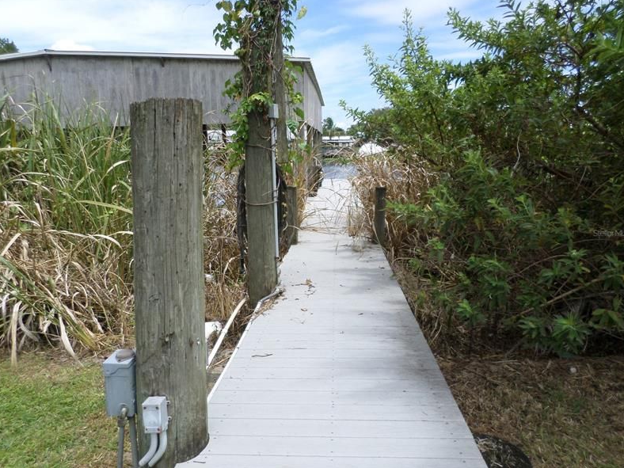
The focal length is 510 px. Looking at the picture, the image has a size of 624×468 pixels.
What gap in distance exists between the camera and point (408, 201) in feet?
22.3

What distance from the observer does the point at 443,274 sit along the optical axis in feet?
15.9

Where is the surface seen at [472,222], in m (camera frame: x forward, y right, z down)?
(3.67, 1.16, -0.08)

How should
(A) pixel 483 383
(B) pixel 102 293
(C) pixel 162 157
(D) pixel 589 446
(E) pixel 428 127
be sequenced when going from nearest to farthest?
(C) pixel 162 157
(D) pixel 589 446
(A) pixel 483 383
(B) pixel 102 293
(E) pixel 428 127

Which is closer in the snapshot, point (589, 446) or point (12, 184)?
point (589, 446)

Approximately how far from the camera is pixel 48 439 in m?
3.02

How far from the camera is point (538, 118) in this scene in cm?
329

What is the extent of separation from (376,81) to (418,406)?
5.30 meters

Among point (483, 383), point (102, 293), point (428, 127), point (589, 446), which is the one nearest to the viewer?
point (589, 446)

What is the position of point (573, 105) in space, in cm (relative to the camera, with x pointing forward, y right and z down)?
(333, 172, -84)

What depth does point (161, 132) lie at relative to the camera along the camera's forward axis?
2085mm

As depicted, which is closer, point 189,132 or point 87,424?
point 189,132

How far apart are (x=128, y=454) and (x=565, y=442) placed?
245 cm

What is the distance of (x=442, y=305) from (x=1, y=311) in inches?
144

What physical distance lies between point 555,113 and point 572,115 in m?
0.17

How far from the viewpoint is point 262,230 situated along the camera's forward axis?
470cm

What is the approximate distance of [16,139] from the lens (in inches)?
208

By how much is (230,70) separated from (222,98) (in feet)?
3.14

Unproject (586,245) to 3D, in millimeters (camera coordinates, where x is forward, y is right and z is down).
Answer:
(3379, 1826, 74)

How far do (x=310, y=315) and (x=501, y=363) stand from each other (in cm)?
157

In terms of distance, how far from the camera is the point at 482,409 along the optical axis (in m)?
3.26

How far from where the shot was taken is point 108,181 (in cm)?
518

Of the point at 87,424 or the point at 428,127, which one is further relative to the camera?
the point at 428,127
